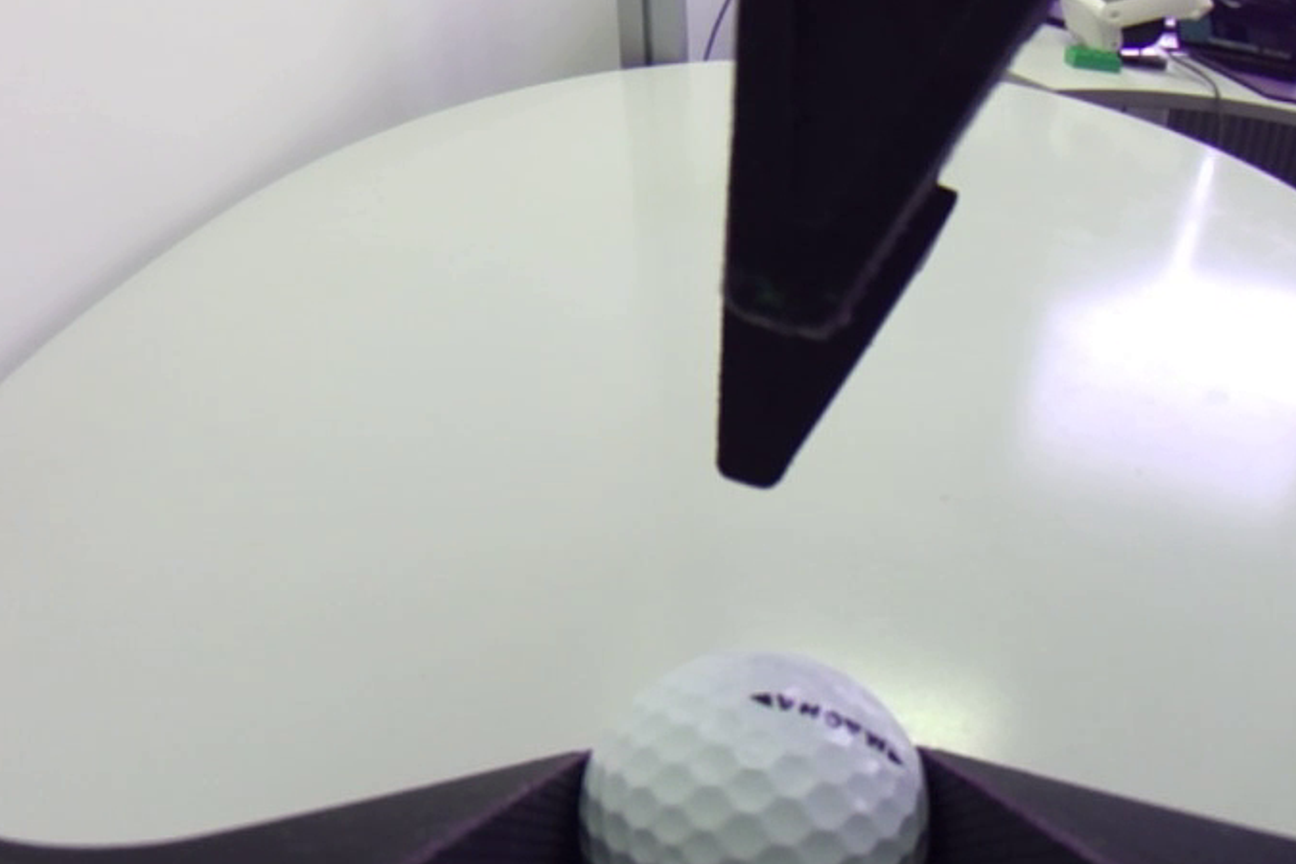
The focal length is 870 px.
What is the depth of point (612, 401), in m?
0.37
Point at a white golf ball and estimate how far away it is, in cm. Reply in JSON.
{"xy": [756, 771], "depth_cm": 11.1}
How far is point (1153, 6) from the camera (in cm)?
82.2
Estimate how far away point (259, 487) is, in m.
0.33
